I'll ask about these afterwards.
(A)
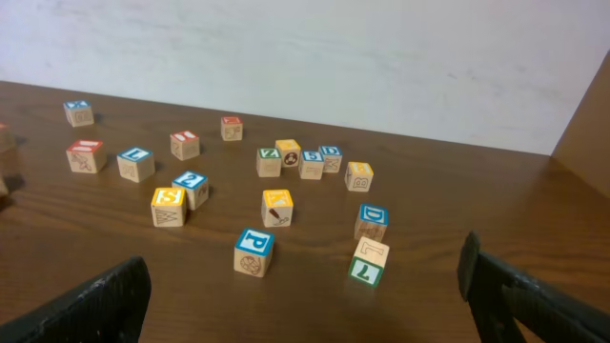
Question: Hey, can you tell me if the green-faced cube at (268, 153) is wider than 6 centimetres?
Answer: no

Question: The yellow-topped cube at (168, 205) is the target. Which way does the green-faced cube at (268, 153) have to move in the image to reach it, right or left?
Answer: left

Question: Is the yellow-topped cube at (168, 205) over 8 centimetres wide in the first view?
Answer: no

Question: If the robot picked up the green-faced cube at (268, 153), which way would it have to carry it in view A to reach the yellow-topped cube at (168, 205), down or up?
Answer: down

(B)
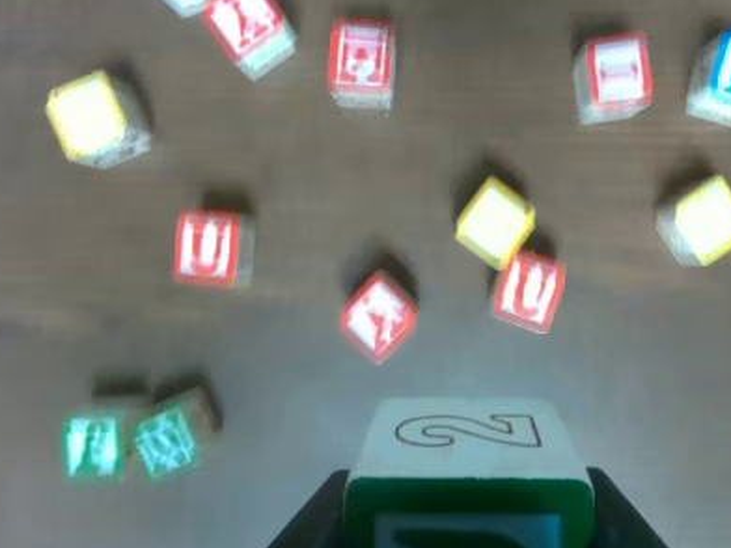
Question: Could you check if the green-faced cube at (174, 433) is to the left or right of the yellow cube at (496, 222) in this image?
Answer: left

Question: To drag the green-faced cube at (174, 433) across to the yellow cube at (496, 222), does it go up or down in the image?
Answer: up

